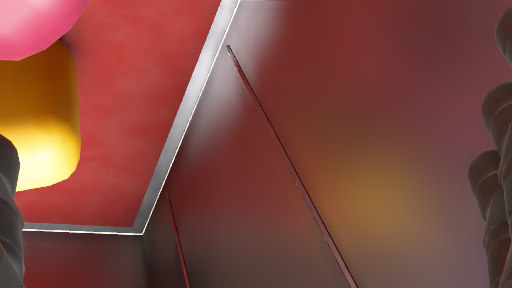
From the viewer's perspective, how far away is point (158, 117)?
57.5 centimetres

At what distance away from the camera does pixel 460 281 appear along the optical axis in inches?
9.34

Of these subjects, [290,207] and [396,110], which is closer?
[396,110]

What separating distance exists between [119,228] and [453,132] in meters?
0.549

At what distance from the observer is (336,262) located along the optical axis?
321mm

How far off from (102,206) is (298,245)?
0.369 metres

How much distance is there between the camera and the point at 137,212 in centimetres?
66.9

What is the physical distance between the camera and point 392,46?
0.301 meters

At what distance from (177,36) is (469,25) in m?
0.333

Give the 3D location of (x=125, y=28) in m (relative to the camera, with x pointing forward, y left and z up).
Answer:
(0.490, 0.135, 0.120)

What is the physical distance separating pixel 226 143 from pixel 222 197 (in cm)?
5.7

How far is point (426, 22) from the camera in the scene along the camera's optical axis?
0.916ft

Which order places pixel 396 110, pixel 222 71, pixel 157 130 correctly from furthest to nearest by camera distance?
pixel 157 130 → pixel 222 71 → pixel 396 110

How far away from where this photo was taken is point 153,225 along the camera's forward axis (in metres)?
0.673

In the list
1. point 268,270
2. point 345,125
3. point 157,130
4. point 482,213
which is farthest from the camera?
point 157,130

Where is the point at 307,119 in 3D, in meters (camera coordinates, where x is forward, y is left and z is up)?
(0.373, -0.041, 0.019)

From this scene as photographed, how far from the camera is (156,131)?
0.587 meters

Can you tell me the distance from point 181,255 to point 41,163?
0.805ft

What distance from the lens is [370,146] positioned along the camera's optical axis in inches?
12.08

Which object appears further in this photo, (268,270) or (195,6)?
(195,6)

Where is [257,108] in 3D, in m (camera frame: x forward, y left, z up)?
(0.444, -0.001, 0.033)

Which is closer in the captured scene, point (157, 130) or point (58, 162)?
point (58, 162)

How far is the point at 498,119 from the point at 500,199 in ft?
0.069
